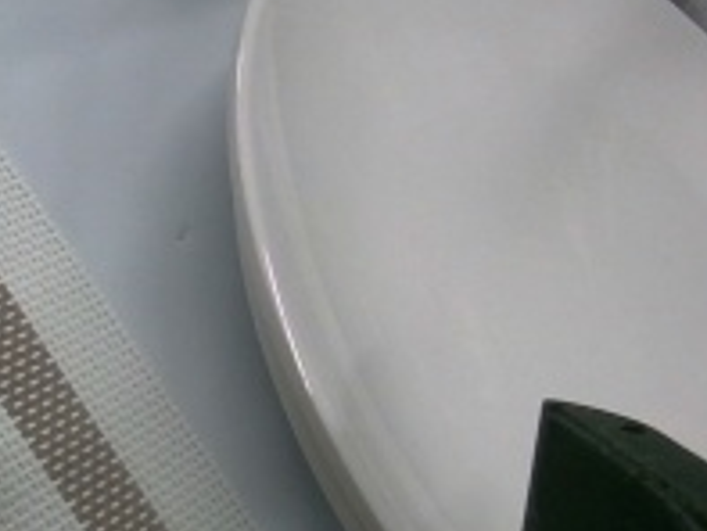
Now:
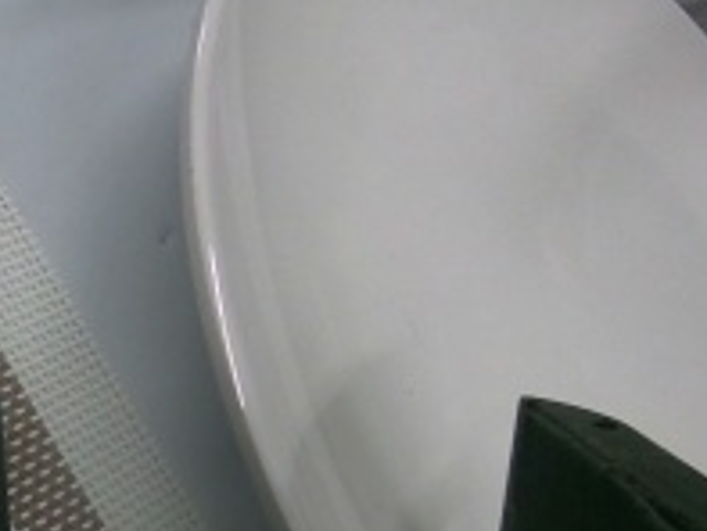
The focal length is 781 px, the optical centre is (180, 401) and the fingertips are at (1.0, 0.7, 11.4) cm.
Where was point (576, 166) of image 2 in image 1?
[581, 152]
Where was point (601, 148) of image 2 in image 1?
[604, 134]
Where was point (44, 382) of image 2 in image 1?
[82, 368]
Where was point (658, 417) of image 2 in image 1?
[679, 392]
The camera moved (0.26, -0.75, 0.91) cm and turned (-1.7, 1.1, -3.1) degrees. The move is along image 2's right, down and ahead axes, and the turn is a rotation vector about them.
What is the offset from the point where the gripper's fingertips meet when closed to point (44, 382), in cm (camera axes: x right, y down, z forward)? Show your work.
In image 1: (82, 368)
Lens distortion: small
Corrected for the turn = (82, 368) rotated by (1.7, -1.1, 3.1) degrees = (69, 339)
Shift in y = 339 - 382 = -43 px
Pixels from centre = 339 - 401 = -62 px
Depth = (focal length * move down - pixels from centre * move ahead) / shift = (781 * (-0.75) - (-62) * 0.91) / (-43) = (-585.75 - (-56.42)) / (-43) = -529.33 / (-43) = 12.3 cm
Right of the camera = (x - centre x) * depth / focal length = (44 - 180) * 12.3 / 781 = -2.1 cm
Down from the camera = (y - centre y) * depth / focal length = (382 - 401) * 12.3 / 781 = -0.3 cm
Offset = (right, down, depth) - fingertips = (-2.1, -0.3, 12.3) - (1.0, 0.7, 11.4) = (-3.1, -1.0, 0.9) cm
Is that point where the fingertips would close? maybe
